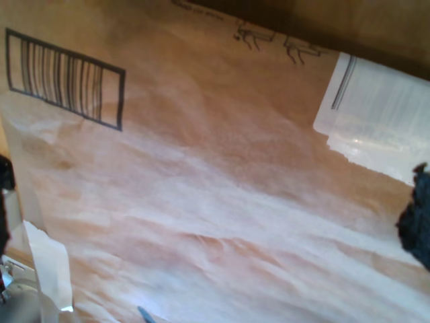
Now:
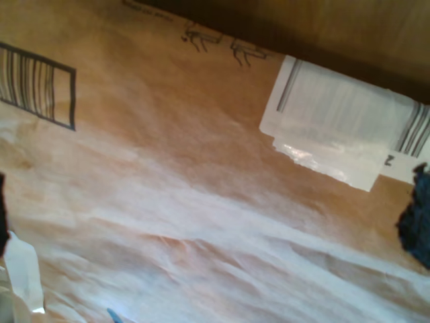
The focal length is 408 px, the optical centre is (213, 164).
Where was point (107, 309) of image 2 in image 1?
[138, 307]
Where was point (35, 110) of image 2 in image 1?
[81, 111]
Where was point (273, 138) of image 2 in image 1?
[327, 136]
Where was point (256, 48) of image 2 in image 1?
[311, 46]
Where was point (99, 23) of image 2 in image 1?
[149, 23]
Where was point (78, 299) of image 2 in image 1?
[108, 298]
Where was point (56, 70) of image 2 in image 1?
[104, 71]
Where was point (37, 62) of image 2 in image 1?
[86, 63]
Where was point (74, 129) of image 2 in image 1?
[120, 129]
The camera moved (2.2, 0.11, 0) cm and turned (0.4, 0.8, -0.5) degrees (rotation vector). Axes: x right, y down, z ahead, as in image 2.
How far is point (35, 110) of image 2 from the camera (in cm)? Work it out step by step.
Match in image 1: (81, 111)
Lens distortion: small
Corrected for the turn = (81, 111) rotated by (-0.4, -0.8, 0.5) degrees = (75, 112)
Disparity in x = 75 - 35 = 40 px
Pixels from centre = 75 - 213 = -138 px
Depth = (focal length * move right - pixels from centre * move ahead) / disparity = (408 * 2.2 - (-138) * 0) / 40 = (897.6 - 0) / 40 = 897.6 / 40 = 22.4 cm
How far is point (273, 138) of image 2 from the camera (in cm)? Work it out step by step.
Match in image 1: (327, 136)
Lens distortion: small
Corrected for the turn = (327, 136) rotated by (-0.4, -0.8, 0.5) degrees = (321, 140)
Disparity in x = 321 - 273 = 48 px
Pixels from centre = 321 - 213 = 108 px
Depth = (focal length * move right - pixels from centre * move ahead) / disparity = (408 * 2.2 - 108 * 0) / 48 = (897.6 - 0) / 48 = 897.6 / 48 = 18.7 cm
